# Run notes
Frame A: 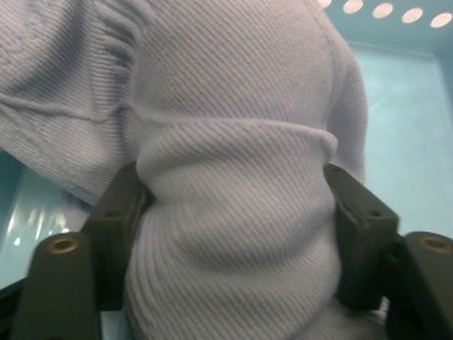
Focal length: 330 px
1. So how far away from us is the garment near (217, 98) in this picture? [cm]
about 6.2 centimetres
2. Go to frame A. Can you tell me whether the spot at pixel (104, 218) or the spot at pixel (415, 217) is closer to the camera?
the spot at pixel (104, 218)
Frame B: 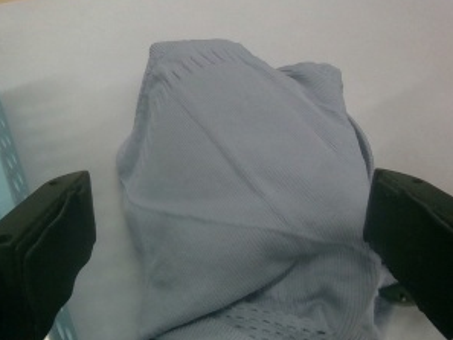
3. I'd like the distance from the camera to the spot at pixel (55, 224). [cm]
about 7.1 centimetres
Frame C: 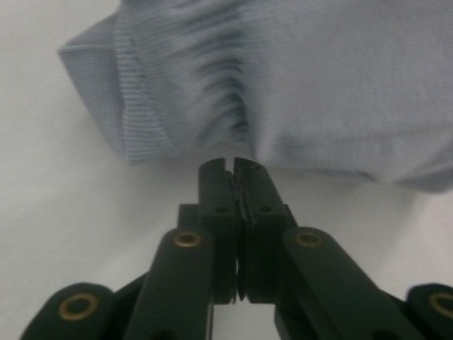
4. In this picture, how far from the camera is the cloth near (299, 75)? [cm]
about 8.4 centimetres
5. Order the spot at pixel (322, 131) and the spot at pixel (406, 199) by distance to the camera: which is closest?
the spot at pixel (322, 131)
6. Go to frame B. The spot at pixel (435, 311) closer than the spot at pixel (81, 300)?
yes
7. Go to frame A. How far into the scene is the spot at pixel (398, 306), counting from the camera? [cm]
about 6.8 centimetres
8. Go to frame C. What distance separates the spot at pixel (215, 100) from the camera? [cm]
about 9.1 centimetres
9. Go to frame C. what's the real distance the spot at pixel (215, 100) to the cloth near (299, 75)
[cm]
about 2.3 centimetres
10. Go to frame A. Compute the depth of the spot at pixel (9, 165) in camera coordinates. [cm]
about 11.1 centimetres
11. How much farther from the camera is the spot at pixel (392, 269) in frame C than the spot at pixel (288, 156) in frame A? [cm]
10.2 centimetres
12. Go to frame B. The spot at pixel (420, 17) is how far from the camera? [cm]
about 37.6 centimetres
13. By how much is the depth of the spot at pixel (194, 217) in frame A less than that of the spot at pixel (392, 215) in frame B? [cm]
2.4 centimetres
